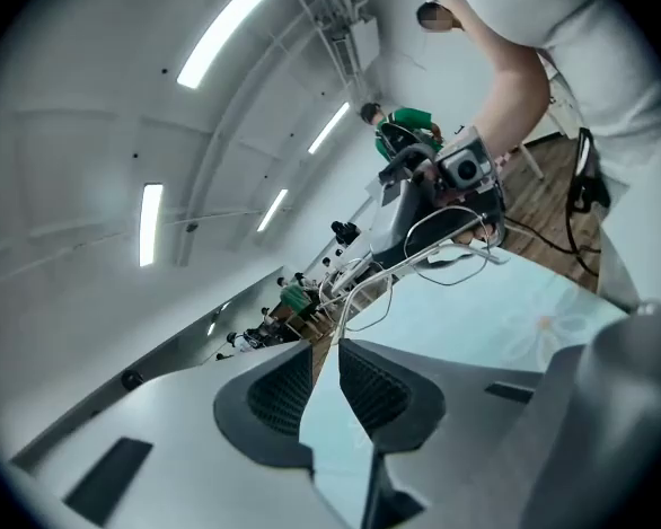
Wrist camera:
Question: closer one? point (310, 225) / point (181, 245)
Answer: Point (181, 245)

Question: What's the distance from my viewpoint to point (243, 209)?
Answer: Roughly 3.64 metres

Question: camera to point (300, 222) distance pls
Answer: Roughly 5.09 metres

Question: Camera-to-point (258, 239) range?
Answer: Roughly 5.26 metres

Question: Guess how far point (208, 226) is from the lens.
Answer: Roughly 3.09 metres

